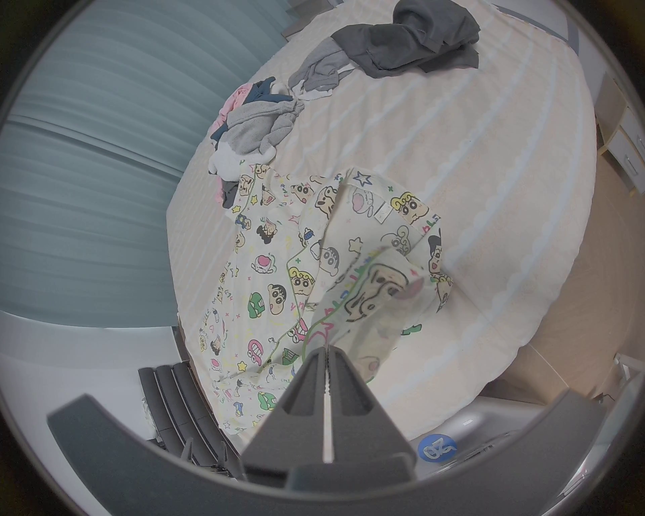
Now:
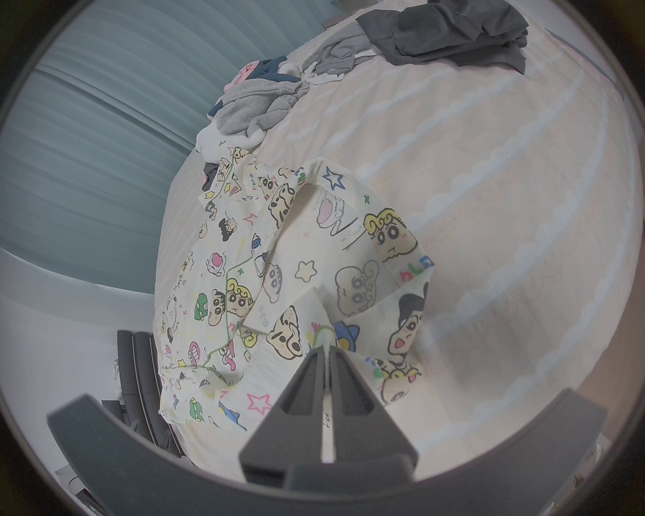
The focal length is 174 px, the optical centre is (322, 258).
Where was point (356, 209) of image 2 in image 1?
[383, 196]
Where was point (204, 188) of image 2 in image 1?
[225, 206]
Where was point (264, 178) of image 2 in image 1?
[298, 186]
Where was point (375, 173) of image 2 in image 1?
[386, 170]
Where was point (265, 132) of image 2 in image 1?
[275, 148]
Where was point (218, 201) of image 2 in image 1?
[248, 213]
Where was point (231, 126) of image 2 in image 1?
[245, 146]
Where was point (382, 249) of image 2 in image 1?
[408, 217]
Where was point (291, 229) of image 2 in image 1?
[334, 219]
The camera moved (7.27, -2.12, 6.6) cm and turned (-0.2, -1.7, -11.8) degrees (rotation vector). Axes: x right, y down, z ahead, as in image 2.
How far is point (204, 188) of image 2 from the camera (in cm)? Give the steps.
In image 1: (225, 206)
Lens distortion: too large to triangulate
Depth ~ 34.6 cm
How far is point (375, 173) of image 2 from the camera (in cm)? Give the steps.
In image 1: (386, 170)
Lens distortion: too large to triangulate
Depth ~ 16.2 cm
